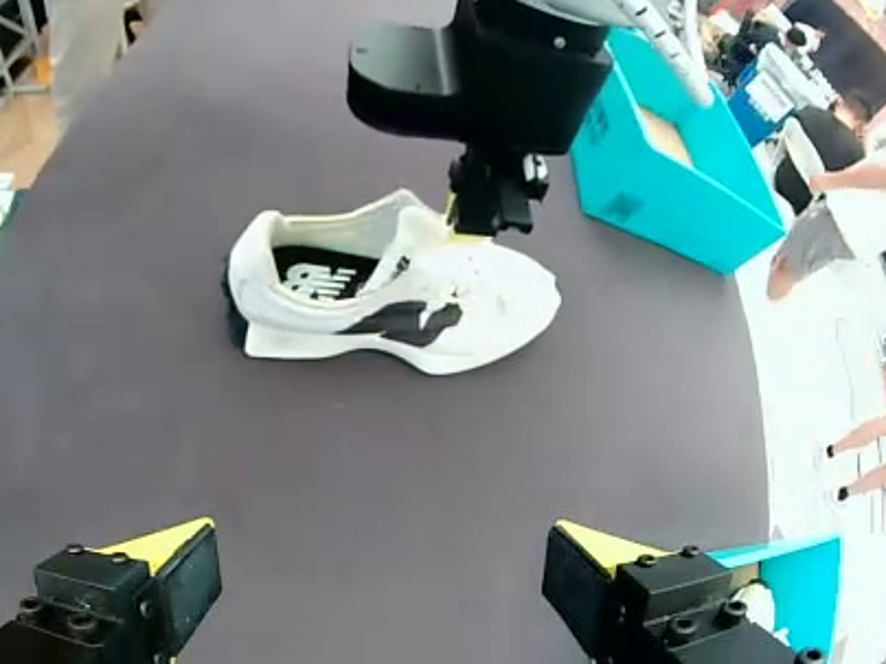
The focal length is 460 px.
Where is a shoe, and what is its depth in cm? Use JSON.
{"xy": [398, 294], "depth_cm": 31.9}
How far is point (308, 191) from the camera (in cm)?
44.0
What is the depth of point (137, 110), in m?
0.433
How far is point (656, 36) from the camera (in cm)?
9.6
